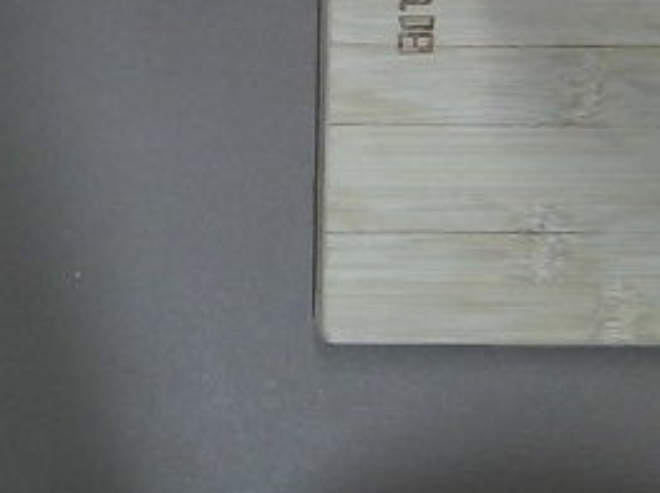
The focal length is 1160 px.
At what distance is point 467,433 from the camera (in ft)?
1.219

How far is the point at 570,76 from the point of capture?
0.335m

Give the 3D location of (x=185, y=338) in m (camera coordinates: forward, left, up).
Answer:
(0.353, 0.043, -0.028)

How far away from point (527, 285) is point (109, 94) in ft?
0.431

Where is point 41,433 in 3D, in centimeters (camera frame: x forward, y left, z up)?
(35.5, 8.7, -5.7)

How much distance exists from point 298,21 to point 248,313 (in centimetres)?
8.8

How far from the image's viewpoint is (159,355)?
1.159 ft

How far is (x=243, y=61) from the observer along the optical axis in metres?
0.334

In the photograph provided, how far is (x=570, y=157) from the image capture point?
0.341 meters

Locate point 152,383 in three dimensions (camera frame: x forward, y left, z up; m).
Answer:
(0.355, 0.054, -0.042)

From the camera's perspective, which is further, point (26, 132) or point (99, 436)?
point (99, 436)

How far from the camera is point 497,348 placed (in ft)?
1.200

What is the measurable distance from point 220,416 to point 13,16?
0.135 metres

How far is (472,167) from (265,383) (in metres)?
0.090

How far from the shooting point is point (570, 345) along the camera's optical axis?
368 millimetres

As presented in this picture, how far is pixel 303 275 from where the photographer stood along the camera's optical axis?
13.87 inches

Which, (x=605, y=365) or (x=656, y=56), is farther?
(x=605, y=365)

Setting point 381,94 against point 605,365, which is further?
point 605,365

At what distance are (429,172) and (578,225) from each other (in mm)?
45

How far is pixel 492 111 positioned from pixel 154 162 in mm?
97

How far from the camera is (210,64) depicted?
333mm
